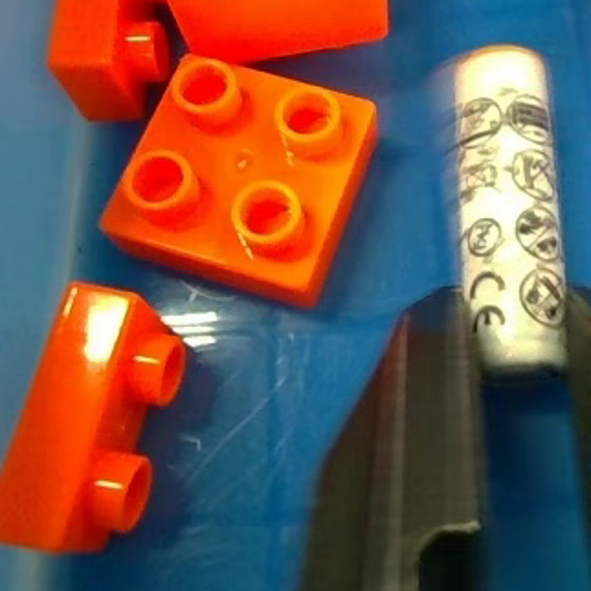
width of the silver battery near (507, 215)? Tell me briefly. Approximately 1.5 centimetres.
